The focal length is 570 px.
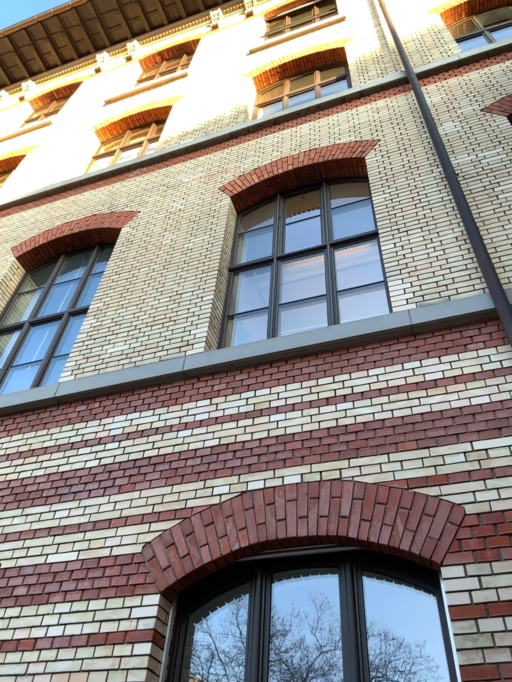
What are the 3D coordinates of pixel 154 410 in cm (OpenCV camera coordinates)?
(-85, 64, 478)

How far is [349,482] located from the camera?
3.66 metres

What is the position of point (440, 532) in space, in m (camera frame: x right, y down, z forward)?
(1.05, 1.13, 3.22)

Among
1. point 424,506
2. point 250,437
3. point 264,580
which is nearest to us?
point 424,506

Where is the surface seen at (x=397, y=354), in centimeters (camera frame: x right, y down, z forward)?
(108, 15, 431)

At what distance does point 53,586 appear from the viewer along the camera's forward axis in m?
3.83

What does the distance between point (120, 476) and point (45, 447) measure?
918 millimetres

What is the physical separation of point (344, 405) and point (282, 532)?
1.05 m

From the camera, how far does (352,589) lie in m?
3.35

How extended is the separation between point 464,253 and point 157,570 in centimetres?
342

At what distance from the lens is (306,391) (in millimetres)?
4355

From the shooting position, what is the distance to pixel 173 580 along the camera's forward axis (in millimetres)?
3652

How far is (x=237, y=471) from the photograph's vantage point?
4.03m

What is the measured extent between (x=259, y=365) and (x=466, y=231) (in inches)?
82.8

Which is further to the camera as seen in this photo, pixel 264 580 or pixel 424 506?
pixel 264 580

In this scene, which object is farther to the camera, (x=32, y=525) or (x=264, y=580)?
(x=32, y=525)

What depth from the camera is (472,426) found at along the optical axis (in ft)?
11.9

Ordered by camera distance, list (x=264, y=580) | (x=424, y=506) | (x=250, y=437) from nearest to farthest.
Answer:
1. (x=424, y=506)
2. (x=264, y=580)
3. (x=250, y=437)

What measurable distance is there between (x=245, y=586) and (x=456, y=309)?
8.23ft

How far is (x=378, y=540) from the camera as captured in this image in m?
3.33

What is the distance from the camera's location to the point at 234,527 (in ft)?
12.2

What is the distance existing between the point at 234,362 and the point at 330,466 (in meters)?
1.40
